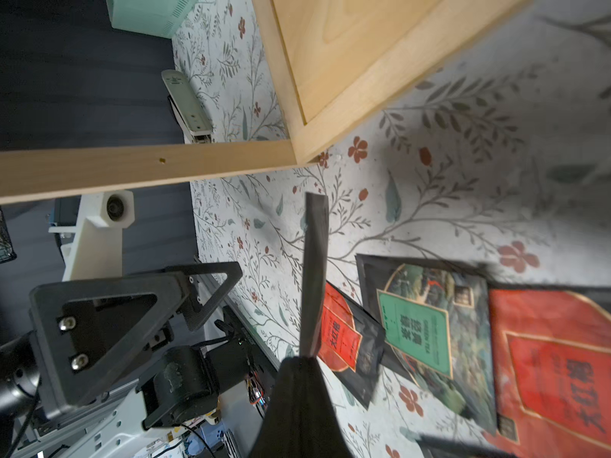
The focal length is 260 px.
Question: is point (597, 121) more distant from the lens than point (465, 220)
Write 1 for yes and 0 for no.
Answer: 0

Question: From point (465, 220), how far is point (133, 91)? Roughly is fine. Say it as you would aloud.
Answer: five hundred ninety millimetres

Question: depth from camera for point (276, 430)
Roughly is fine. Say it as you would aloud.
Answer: sixty-two millimetres

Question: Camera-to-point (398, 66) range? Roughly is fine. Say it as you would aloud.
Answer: one hundred nineteen millimetres

